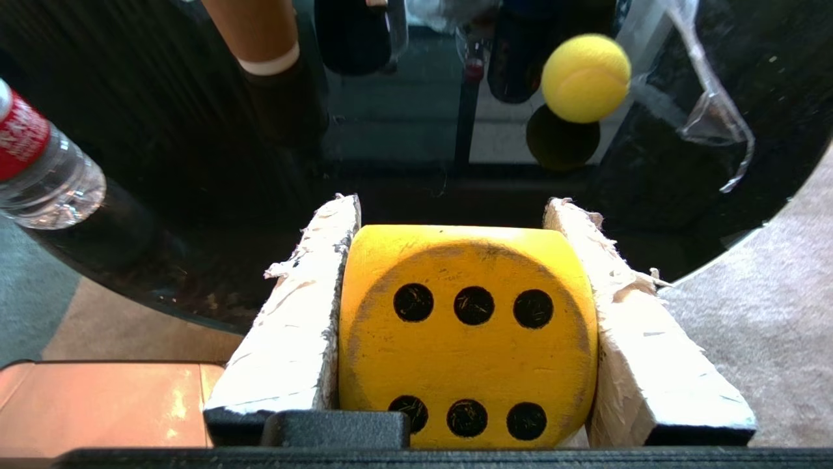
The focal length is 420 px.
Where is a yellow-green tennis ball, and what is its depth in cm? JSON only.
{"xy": [586, 77], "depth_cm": 31.2}
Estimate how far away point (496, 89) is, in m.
0.378
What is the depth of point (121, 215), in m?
0.316
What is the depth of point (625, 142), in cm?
34.6
